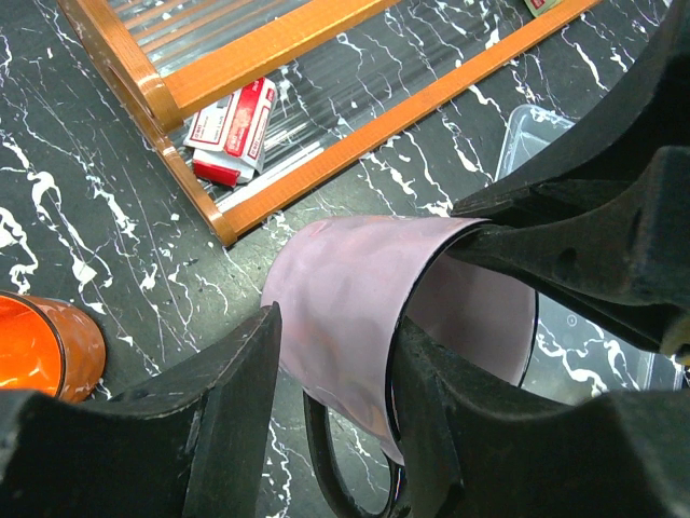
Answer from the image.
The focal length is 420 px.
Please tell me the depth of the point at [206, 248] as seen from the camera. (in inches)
13.6in.
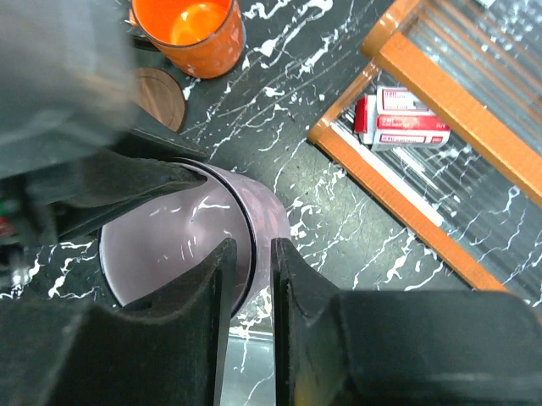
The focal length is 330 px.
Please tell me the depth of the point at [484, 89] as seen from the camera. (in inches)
8.0in.
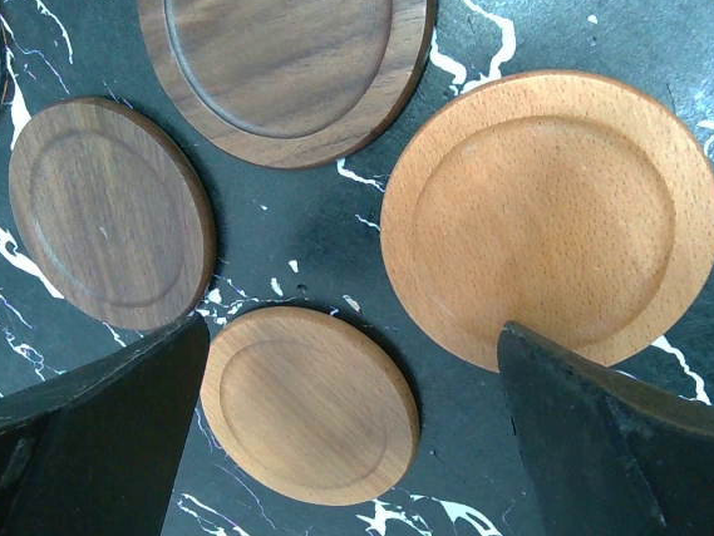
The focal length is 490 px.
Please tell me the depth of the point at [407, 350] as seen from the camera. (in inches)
6.8in.
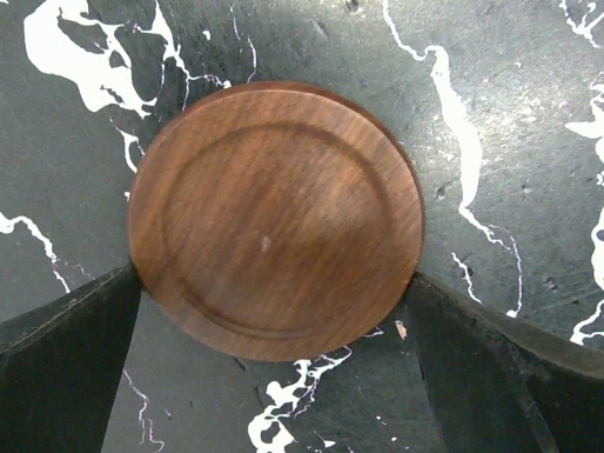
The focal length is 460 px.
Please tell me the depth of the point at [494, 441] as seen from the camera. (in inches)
3.6in.
